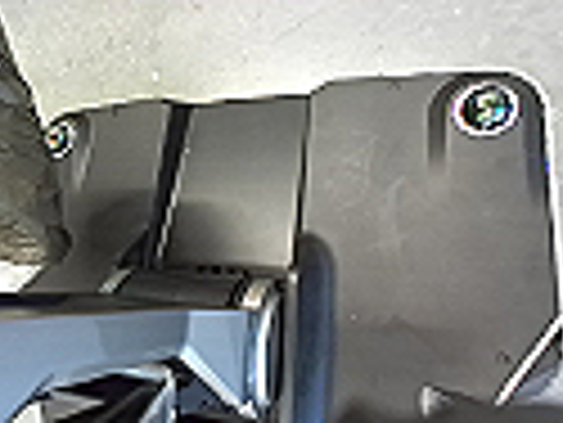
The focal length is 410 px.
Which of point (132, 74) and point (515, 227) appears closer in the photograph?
point (515, 227)

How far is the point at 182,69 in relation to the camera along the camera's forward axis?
0.838 m

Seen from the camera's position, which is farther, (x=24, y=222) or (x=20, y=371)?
(x=24, y=222)

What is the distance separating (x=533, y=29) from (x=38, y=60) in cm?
103.8

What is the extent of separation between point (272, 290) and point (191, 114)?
322mm

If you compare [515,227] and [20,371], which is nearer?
[20,371]

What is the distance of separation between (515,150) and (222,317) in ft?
1.029

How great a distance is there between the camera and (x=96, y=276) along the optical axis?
0.487m

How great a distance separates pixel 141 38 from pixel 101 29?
0.123m

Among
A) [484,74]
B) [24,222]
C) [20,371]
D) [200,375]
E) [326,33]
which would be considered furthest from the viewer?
[326,33]

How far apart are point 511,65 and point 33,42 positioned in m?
1.043

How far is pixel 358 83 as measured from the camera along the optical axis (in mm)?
465

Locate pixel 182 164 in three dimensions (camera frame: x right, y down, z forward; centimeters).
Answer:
(-13.7, -6.5, 54.9)

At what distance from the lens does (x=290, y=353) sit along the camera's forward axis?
1.202 ft

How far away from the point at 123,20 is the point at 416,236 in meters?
0.833

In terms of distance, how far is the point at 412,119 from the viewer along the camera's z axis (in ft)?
1.435

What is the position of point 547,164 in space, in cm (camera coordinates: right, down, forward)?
(24.0, -4.3, 39.5)

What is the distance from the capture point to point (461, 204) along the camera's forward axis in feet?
1.335

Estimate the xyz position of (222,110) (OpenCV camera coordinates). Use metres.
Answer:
(-0.084, -0.145, 0.574)

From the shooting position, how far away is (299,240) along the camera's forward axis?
430 mm

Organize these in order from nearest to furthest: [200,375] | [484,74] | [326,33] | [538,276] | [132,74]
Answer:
1. [200,375]
2. [538,276]
3. [484,74]
4. [326,33]
5. [132,74]

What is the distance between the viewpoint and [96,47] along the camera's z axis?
0.908m

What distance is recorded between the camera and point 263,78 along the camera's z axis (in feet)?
2.586
